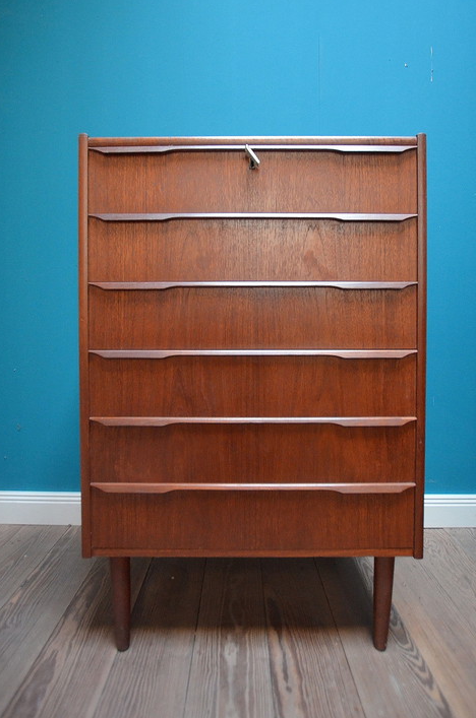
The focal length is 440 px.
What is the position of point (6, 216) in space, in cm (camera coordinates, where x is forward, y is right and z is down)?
(141, -75, -47)

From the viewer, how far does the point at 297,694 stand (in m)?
0.85

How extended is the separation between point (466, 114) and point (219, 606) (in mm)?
1616

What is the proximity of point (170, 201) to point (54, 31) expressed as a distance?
1010 mm

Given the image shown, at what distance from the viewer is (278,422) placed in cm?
87

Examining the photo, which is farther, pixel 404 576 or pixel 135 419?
pixel 404 576

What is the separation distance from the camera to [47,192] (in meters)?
1.40

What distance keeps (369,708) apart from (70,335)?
1227mm

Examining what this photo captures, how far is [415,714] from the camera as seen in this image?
0.81 meters

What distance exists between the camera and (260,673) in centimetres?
89

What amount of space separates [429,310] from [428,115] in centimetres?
63

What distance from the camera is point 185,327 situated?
2.81 ft

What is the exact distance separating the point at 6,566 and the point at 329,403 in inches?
41.2

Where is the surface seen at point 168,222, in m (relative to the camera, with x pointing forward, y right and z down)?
(0.84, -0.14, -0.27)

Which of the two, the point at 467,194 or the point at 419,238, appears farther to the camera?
the point at 467,194

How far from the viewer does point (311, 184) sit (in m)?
0.84

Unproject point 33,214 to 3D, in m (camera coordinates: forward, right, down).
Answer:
(1.41, -0.67, -0.47)

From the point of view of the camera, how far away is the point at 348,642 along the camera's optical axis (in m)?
0.99

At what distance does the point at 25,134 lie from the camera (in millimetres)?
1384

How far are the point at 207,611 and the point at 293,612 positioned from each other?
8.0 inches

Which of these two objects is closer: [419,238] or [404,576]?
[419,238]
